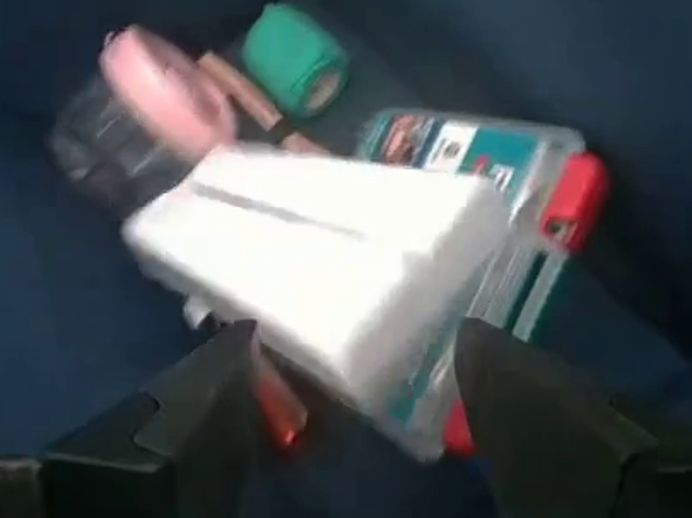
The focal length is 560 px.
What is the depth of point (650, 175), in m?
0.222
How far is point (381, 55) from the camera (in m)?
0.341
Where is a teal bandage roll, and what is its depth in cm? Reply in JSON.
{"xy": [293, 55], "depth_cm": 29.0}
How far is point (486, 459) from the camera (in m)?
0.093
